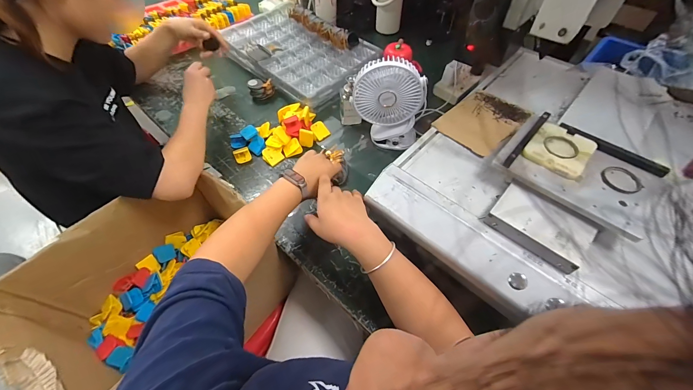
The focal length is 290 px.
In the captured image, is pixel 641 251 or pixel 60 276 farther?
pixel 60 276

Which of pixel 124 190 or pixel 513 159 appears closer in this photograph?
pixel 513 159

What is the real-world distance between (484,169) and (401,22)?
0.813 metres

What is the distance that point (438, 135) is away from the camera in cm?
52.9

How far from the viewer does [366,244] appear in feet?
1.338

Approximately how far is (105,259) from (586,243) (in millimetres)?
860

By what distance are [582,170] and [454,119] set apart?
21.3 centimetres

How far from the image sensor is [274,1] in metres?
1.074

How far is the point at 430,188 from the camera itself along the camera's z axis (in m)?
0.457

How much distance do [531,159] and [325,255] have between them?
0.371 metres

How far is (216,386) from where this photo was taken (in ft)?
0.754

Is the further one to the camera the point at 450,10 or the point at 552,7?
the point at 450,10

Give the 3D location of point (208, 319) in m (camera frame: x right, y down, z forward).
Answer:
(-0.132, 0.119, 0.280)

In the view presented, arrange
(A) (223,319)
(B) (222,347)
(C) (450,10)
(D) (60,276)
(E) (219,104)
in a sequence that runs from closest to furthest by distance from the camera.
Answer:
(B) (222,347)
(A) (223,319)
(D) (60,276)
(E) (219,104)
(C) (450,10)

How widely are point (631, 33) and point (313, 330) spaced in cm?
113.3

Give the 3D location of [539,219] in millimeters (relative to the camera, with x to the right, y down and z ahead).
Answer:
(256, 33, 389)

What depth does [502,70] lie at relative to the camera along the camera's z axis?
639 millimetres

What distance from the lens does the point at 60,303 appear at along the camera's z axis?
1.877ft

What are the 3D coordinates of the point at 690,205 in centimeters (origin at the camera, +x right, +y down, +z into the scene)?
(46.0, 1.4, 39.1)

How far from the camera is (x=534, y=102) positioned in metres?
0.606

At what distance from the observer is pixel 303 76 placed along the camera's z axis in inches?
32.05

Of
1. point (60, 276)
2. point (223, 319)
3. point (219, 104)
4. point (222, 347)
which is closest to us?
point (222, 347)

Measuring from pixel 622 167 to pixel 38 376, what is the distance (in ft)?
2.823
